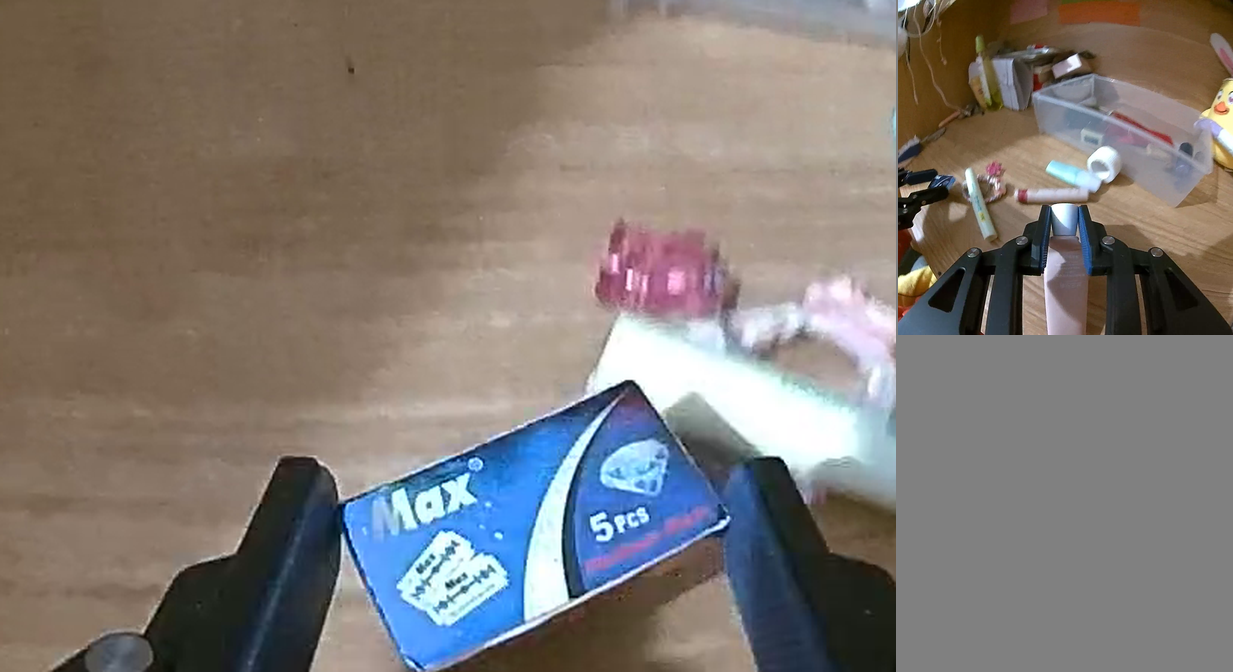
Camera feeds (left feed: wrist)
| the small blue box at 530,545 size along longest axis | 4.6 cm. |
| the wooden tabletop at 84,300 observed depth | 18.7 cm. |
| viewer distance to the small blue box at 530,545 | 11.3 cm. |
